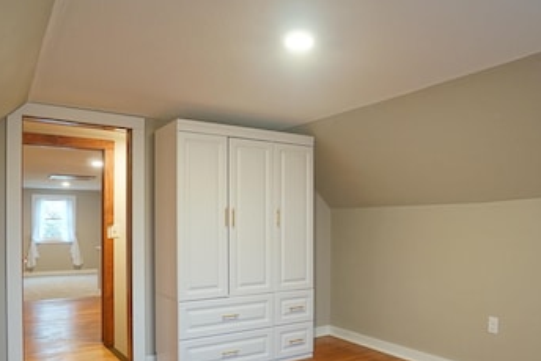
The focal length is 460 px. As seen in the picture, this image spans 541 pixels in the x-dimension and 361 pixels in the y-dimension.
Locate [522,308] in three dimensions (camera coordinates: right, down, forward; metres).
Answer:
(1.83, 0.93, 3.17)

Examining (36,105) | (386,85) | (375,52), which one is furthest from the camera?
(36,105)

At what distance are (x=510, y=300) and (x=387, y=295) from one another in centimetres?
119

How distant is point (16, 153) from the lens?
3.45m

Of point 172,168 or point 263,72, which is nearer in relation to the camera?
point 263,72

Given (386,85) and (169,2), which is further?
(386,85)

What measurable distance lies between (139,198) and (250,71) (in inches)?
67.3

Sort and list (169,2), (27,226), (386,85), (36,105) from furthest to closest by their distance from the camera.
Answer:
(27,226) > (36,105) > (386,85) > (169,2)

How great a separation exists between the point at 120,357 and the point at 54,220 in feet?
26.6

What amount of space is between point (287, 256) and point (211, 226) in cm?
76

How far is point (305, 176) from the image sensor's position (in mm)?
4130

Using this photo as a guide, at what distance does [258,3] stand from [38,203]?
10.7 metres

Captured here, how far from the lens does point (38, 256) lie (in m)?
10.9

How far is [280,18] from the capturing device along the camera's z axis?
6.84 ft

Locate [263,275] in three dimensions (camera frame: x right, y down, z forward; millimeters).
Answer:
(-54, 815, 3849)

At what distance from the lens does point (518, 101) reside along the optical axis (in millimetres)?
2681

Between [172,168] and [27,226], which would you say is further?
[27,226]

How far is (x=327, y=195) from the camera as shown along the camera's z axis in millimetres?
4824

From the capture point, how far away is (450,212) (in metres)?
3.74

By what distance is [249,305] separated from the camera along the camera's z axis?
3.76m

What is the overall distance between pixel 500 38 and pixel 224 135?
2.14m

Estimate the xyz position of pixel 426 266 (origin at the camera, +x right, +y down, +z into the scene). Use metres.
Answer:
(1.37, 0.75, 3.89)

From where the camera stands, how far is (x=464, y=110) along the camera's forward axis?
2.97m
